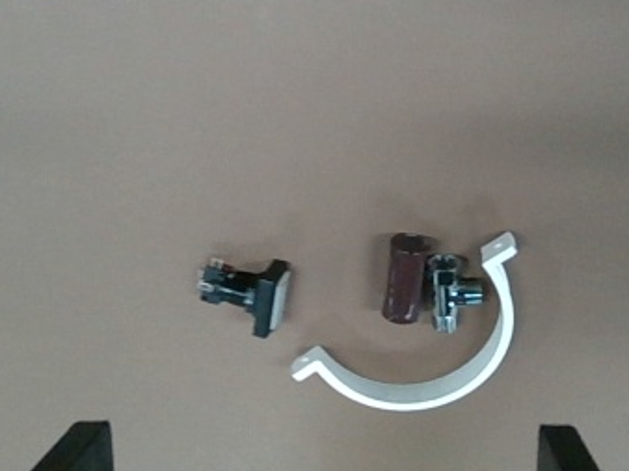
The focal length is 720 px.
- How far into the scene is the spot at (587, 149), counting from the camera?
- About 19.1 inches
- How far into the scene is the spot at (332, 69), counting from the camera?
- About 18.8 inches
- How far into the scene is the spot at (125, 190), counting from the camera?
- About 20.9 inches
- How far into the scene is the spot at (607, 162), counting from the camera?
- About 19.2 inches
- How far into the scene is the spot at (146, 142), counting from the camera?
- About 20.2 inches
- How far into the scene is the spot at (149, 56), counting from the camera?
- About 19.1 inches
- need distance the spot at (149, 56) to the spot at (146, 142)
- About 2.4 inches
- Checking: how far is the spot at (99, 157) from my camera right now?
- About 20.5 inches
